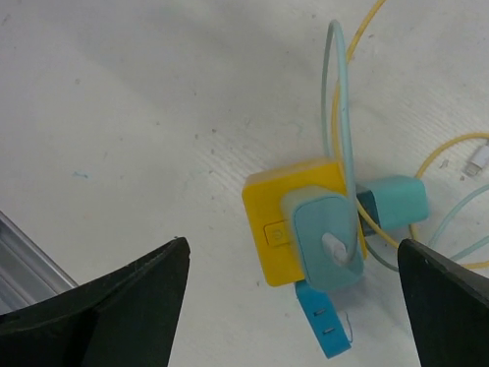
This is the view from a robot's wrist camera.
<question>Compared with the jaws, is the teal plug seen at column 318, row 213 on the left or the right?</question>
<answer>That's right.</answer>
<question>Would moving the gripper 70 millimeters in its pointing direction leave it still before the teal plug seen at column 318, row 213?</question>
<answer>no</answer>
